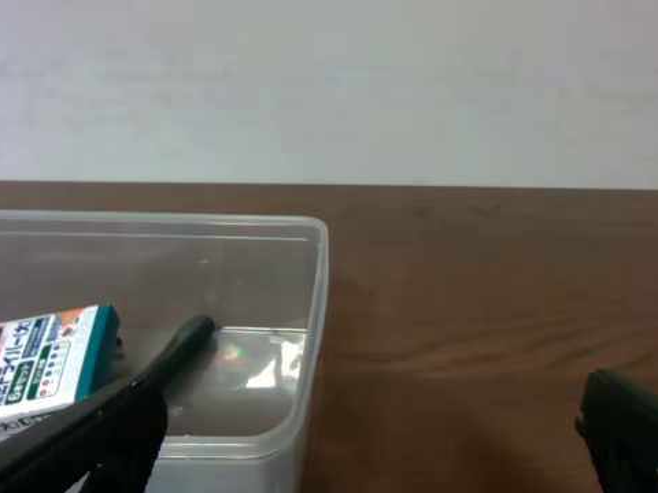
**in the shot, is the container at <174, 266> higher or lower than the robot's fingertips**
Higher.

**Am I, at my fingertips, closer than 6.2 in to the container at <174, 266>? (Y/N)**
N.

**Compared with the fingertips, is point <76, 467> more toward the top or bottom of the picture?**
Bottom.

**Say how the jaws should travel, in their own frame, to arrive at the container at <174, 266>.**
Left 5.6 in; down 3.2 in; forward 8.7 in.

